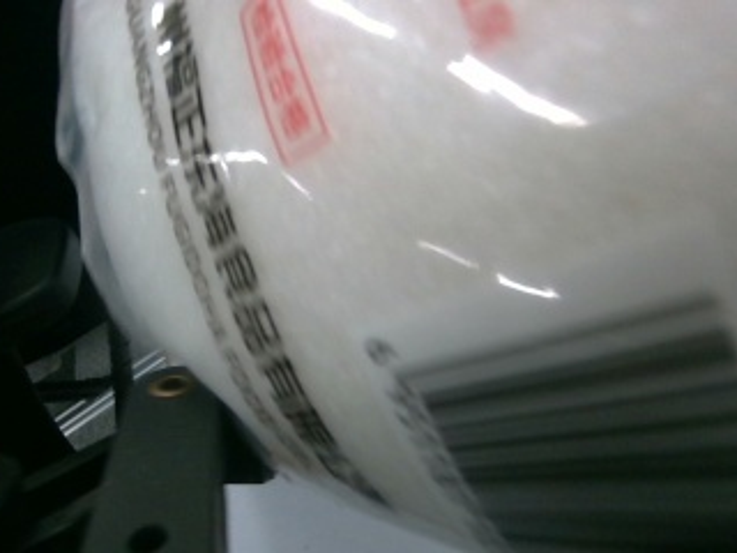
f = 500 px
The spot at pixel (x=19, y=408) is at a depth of 262 millimeters.
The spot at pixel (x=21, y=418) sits 265 millimeters from the camera.
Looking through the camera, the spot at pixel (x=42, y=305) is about 220 millimeters away.
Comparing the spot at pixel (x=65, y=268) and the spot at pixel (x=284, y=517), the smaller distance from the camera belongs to the spot at pixel (x=284, y=517).
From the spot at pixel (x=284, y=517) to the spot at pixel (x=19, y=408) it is 171 millimeters.
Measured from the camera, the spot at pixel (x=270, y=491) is 207 millimeters away.
